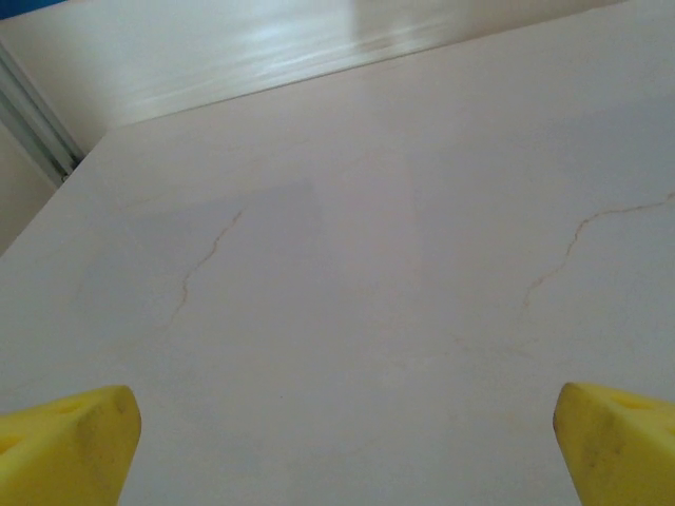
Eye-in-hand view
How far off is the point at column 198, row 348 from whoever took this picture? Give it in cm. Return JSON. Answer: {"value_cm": 20.9}
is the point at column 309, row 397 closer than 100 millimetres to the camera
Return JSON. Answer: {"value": false}
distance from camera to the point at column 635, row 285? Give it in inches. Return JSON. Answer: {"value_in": 6.9}
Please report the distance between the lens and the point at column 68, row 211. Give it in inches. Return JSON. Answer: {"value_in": 14.1}
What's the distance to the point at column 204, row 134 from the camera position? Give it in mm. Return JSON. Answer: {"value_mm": 407}
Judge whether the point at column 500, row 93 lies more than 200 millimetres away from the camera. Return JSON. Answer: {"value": true}
